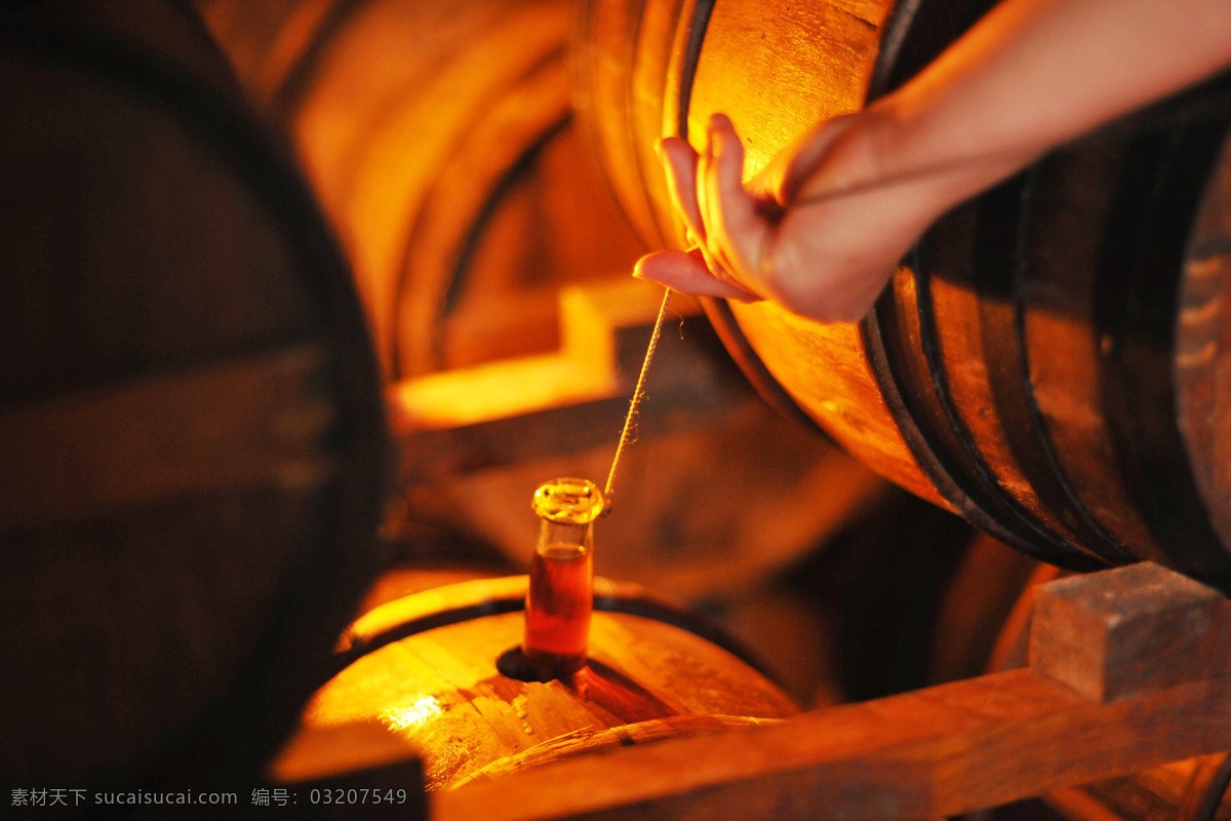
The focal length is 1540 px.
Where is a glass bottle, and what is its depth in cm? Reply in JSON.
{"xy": [561, 575], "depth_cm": 109.7}
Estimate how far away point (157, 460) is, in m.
0.765
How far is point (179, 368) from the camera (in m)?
0.759
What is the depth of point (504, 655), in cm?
114.3
